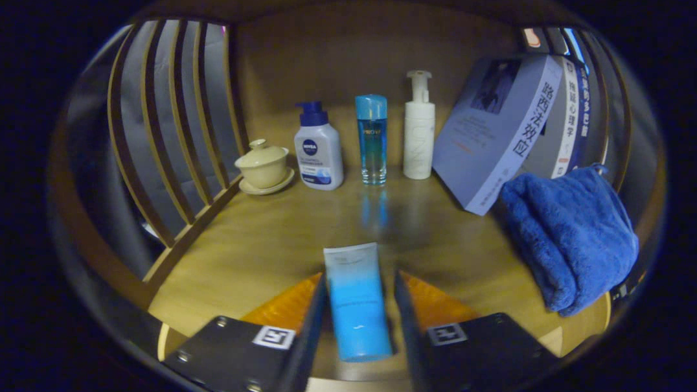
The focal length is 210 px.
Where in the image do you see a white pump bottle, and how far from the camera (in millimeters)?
(419, 131), 269 millimeters

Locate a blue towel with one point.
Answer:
[574, 240]

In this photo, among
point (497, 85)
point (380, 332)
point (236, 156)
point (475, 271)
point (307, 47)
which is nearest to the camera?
point (380, 332)

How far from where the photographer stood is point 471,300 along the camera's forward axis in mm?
127

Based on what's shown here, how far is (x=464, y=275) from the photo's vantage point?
15.0 centimetres

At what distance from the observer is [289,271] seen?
0.570 ft

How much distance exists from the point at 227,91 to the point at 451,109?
1.228 feet

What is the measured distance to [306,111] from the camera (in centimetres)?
25.1

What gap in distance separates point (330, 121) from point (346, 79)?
3.29 inches

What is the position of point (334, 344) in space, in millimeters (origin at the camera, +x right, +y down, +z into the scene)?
(-11, 111, 105)

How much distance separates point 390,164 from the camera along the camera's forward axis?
35.8 centimetres

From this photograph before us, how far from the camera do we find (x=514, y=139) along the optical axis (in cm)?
15.9

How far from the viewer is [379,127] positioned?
0.850ft

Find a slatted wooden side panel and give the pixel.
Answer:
[170,123]

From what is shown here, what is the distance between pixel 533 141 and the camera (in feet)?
0.51

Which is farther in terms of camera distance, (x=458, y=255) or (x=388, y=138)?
(x=388, y=138)

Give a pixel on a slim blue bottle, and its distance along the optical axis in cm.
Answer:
(371, 140), 27.0 cm

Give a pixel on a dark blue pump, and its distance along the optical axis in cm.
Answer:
(317,149), 26.7 cm

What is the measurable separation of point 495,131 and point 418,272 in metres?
0.19

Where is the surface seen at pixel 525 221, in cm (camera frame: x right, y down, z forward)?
(16.3, 2.8, 14.5)

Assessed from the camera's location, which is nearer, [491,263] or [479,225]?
[491,263]

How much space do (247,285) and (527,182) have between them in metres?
0.29
